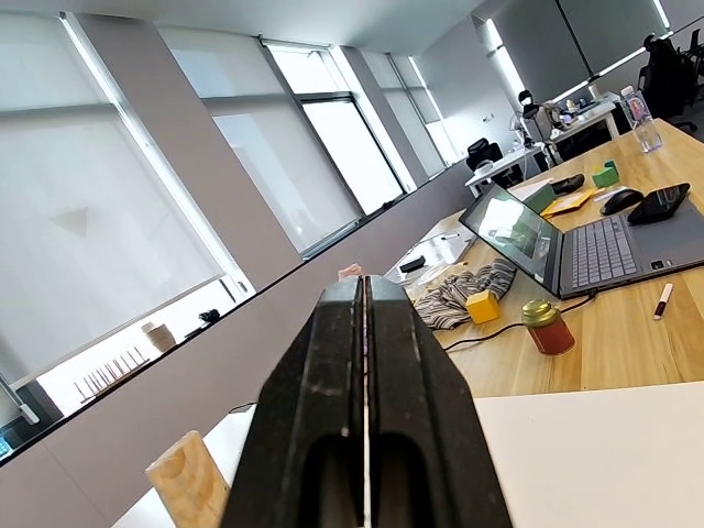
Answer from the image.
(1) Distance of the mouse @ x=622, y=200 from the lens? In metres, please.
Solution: It's 0.82 m away.
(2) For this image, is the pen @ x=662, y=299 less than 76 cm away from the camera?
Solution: Yes
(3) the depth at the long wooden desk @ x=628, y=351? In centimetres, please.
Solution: I'd say 44 cm.
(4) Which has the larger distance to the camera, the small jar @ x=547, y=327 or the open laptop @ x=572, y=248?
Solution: Looks like the open laptop.
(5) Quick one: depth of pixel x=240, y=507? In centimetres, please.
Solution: Approximately 5 cm.
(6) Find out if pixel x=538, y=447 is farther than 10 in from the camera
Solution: Yes
